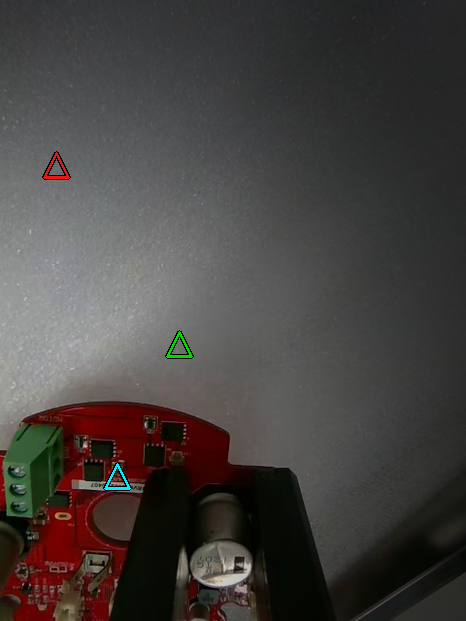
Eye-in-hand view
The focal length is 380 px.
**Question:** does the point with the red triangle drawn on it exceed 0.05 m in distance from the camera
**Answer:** Yes

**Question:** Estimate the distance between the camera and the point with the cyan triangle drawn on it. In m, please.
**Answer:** 0.106 m

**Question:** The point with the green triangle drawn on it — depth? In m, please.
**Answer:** 0.109 m

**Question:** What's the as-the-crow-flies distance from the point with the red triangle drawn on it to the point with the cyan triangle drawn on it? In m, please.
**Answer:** 0.083 m

